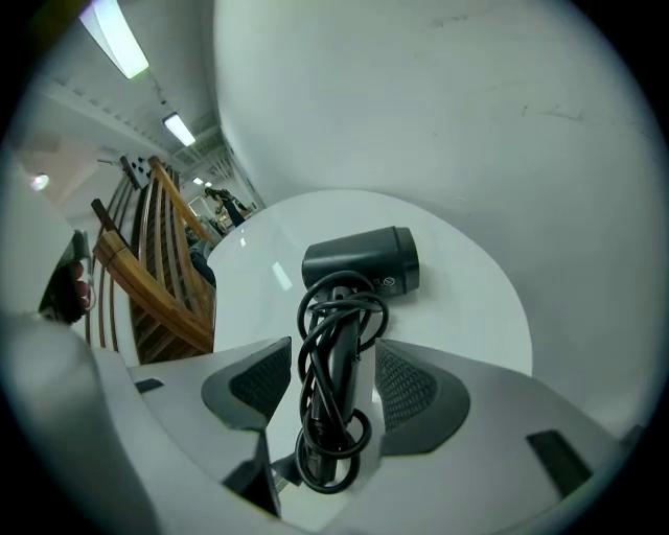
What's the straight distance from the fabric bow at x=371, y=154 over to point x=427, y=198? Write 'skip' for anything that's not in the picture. skip
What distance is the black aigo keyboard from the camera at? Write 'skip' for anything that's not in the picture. skip
What's the spatial distance between point x=227, y=262 and point x=272, y=134? ~31.6in
Say which is nearer to the lens: the black hair dryer or point x=226, y=319. Write 'skip' for anything that's not in the picture. the black hair dryer
camera to point x=430, y=186 distance pls ~11.6in
